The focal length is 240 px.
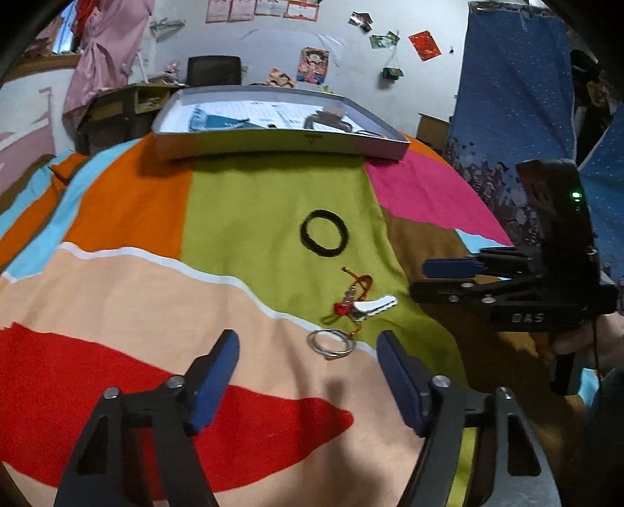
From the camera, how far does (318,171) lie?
27.4 centimetres

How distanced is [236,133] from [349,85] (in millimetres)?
2171

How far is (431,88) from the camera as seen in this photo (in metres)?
1.713

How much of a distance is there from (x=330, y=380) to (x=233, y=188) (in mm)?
198

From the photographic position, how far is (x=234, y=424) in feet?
0.329

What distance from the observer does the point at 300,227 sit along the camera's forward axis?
0.234 meters

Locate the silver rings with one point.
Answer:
(330, 342)

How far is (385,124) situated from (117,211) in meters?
0.407

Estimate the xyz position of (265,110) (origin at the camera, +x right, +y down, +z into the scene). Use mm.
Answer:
(-71, -270, 334)

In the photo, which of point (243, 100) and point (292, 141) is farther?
point (243, 100)

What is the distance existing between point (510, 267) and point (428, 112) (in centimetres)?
267.2

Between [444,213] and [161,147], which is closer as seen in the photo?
[161,147]

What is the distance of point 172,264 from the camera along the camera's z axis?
0.518ft

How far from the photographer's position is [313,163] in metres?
0.275

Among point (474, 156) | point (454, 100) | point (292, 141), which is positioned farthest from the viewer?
point (454, 100)

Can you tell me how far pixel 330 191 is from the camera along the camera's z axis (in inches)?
10.58

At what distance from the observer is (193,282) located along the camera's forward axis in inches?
6.13

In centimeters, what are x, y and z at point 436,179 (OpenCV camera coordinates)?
(22.0, -15.7, 34.7)
